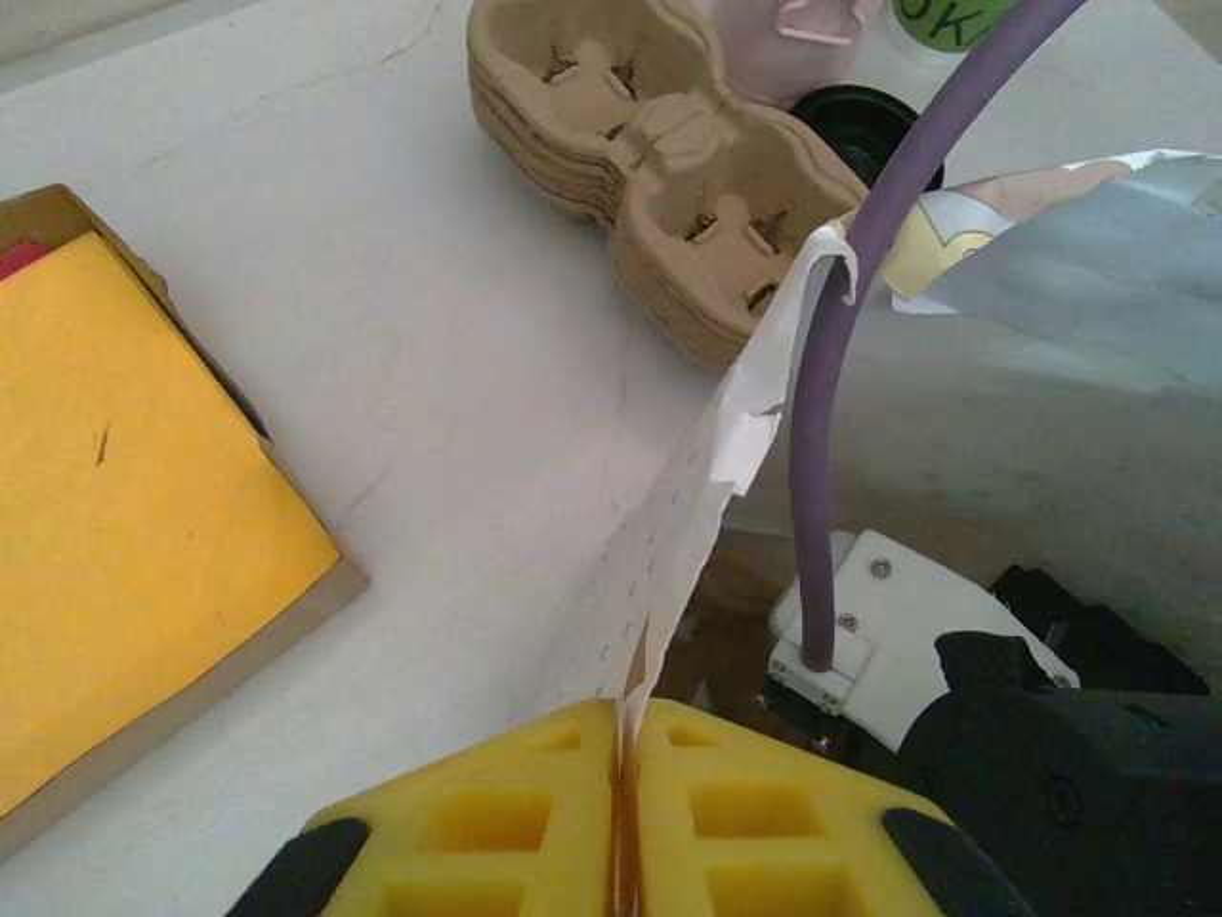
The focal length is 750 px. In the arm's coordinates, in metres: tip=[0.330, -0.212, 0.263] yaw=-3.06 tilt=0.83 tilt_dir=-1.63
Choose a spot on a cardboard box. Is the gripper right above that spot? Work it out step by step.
Cardboard box: pixel (52, 218)
Going straight down, the gripper lands at: (537, 743)
Gap right in the picture ≈ -0.216 m
Gap up in the picture ≈ 0.209 m
Picture right, in the arm's axes = (cos(yaw), sin(yaw)) = (cos(-3.06), sin(-3.06)) = (-0.997, -0.082)
Picture up, in the arm's axes = (-sin(yaw), cos(yaw)) = (0.082, -0.997)
Move = gap right × picture right + gap up × picture up = -0.216 × (-0.997, -0.082) + 0.209 × (0.082, -0.997) = (0.232, -0.191) m
New position = tip + move = (0.330, -0.212) + (0.232, -0.191) = (0.562, -0.403) m
Length of the move = √(0.232² + (-0.191)²) = 0.301 m
Lined up (within 0.02 m)? 0.301 ≥ 0.02, so no
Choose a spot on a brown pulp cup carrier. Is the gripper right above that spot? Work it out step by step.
Brown pulp cup carrier: pixel (604, 96)
Going straight down, the gripper lands at: (537, 743)
Gap right in the picture ≈ 0.021 m
Gap up in the picture ≈ 0.303 m
Picture right, in the arm's axes = (cos(yaw), sin(yaw)) = (cos(-3.06), sin(-3.06)) = (-0.997, -0.082)
Picture up, in the arm's axes = (-sin(yaw), cos(yaw)) = (0.082, -0.997)
Move = gap right × picture right + gap up × picture up = 0.021 × (-0.997, -0.082) + 0.303 × (0.082, -0.997) = (0.004, -0.304) m
New position = tip + move = (0.330, -0.212) + (0.004, -0.304) = (0.334, -0.516) m
Length of the move = √(0.004² + (-0.304)²) = 0.304 m
Lined up (within 0.02 m)? 0.304 ≥ 0.02, so no
